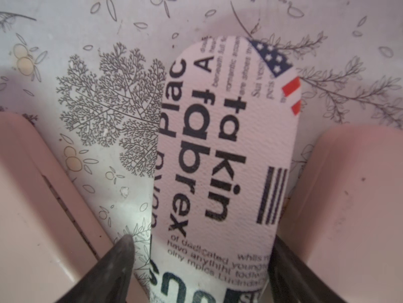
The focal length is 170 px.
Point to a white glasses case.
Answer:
[220, 157]

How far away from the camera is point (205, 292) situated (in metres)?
0.077

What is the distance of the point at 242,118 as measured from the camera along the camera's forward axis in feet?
0.216

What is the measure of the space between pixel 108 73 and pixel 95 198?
0.075 metres

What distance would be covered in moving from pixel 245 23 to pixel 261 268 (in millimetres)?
114

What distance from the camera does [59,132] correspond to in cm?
10.2

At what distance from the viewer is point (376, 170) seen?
85 millimetres

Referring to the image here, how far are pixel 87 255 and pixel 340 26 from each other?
0.615ft

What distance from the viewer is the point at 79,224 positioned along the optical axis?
0.104 meters

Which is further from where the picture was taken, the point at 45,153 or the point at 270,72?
the point at 45,153

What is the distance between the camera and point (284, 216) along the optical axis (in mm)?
116

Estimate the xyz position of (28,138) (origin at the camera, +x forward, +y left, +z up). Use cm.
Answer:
(9.3, 9.8, 0.7)

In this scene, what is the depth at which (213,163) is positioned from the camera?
0.069 meters

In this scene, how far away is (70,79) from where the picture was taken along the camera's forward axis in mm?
97

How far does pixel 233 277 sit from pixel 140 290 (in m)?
0.093

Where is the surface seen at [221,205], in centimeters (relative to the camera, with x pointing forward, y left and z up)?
(7.1, -0.8, -2.1)

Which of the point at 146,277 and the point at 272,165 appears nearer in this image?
the point at 272,165
